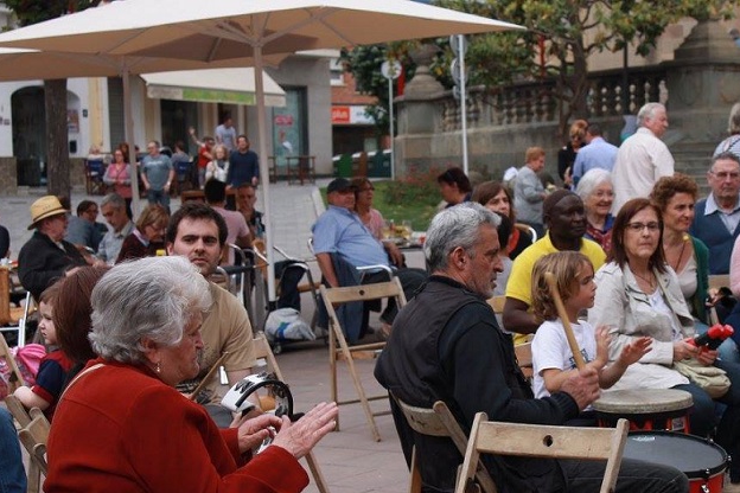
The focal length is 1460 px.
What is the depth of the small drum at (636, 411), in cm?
576.6
